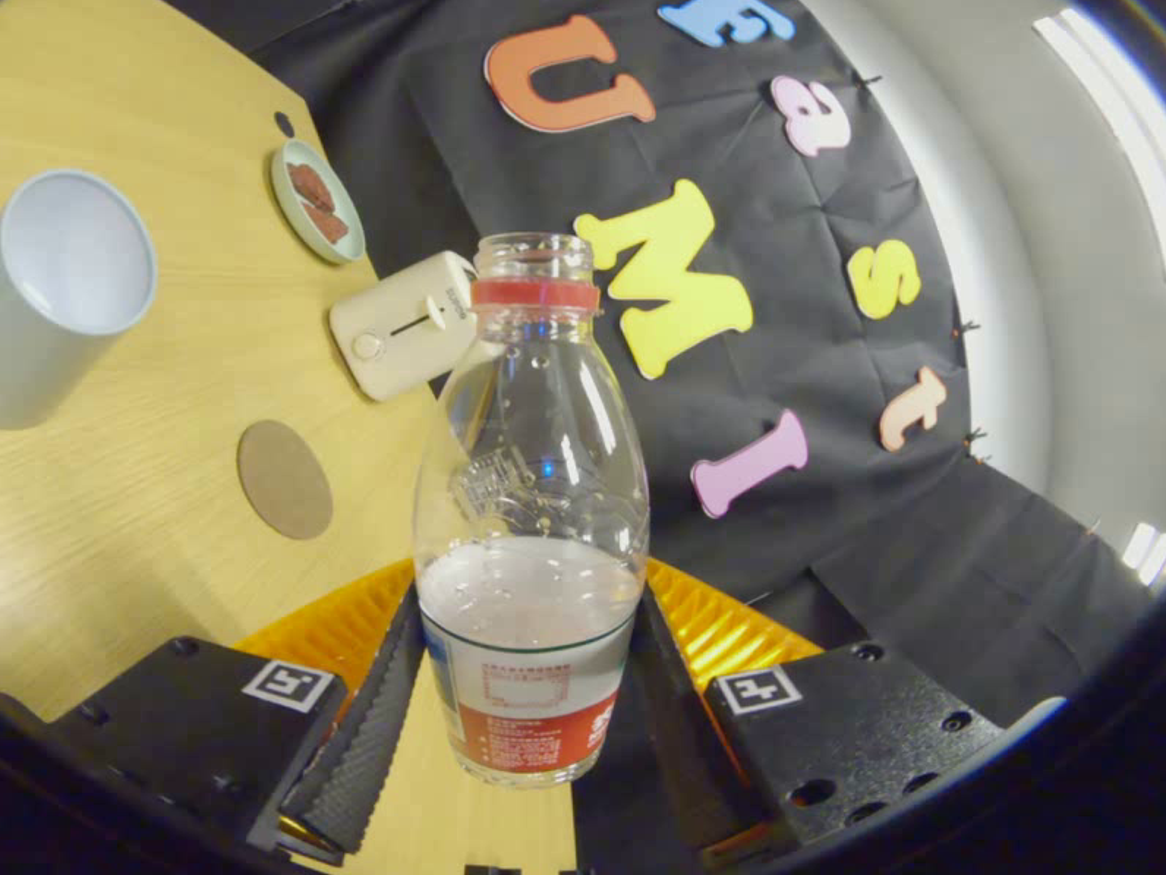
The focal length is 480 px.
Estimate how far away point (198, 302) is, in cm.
29.0
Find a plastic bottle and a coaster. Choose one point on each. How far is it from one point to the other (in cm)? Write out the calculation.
Plastic bottle: pixel (532, 478), depth ≈ 9.5 cm
Coaster: pixel (277, 466), depth ≈ 30.2 cm
Offset in the image plane ≈ 18.5 cm
Depth offset = 30.2 - 9.5 = 20.7 cm
Total distance = sqrt(offset in the image plane^2 + depth offset^2) = sqrt(18.5^2 + 20.7^2) = 27.8 cm
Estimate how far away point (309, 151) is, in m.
0.584
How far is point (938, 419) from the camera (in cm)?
100.5
